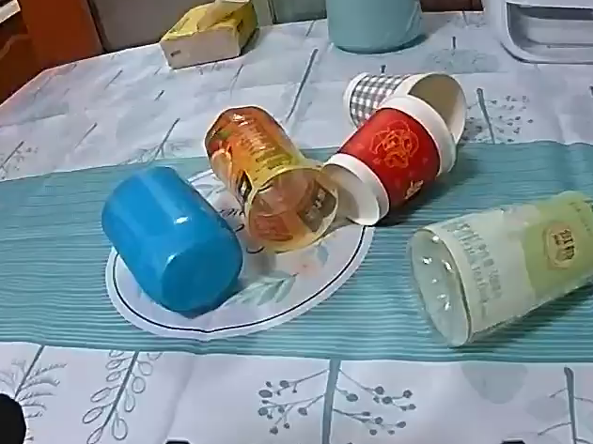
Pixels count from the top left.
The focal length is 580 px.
> Seen from the camera, does reaching the red paper cup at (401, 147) from its left put the hand between the orange bottle at (287, 199) and the red paper cup?
yes
> Pulling a string tight with the orange bottle at (287, 199) as the anchor and the red paper cup as the far end, which way does it stretch in the image, right or left?
right
